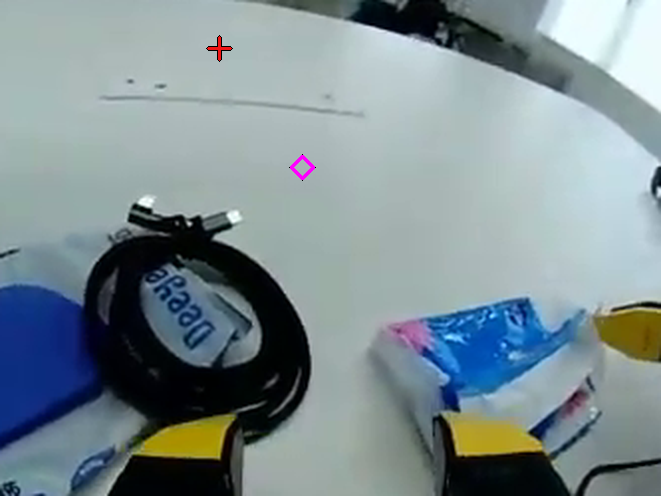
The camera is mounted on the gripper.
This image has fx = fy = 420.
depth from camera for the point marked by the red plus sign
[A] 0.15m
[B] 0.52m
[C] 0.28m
[B]
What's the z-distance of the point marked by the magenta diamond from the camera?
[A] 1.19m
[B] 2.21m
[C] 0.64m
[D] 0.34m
[D]
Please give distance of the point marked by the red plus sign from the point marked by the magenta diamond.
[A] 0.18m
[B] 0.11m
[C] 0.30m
[C]
